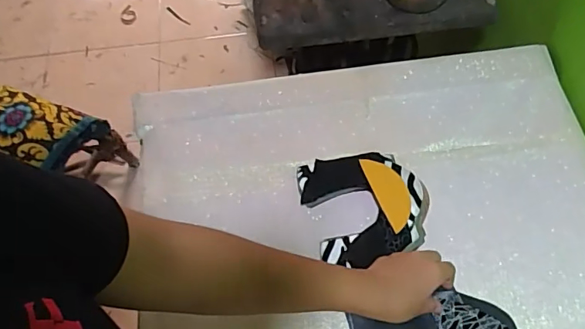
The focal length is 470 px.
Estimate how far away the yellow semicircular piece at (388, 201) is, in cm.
59.1
